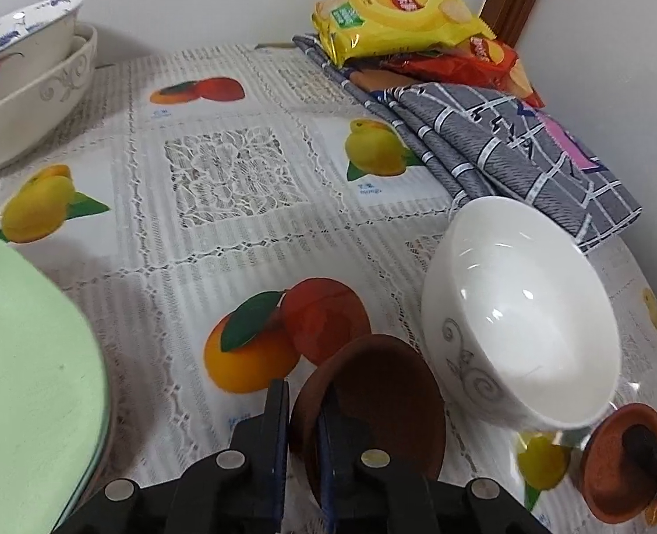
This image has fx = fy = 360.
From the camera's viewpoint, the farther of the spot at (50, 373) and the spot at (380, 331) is the spot at (380, 331).
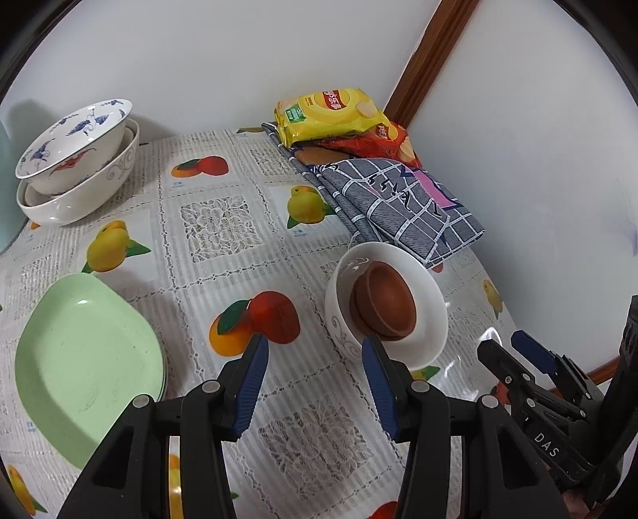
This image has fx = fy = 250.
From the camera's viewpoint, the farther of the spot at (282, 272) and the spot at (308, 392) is the spot at (282, 272).
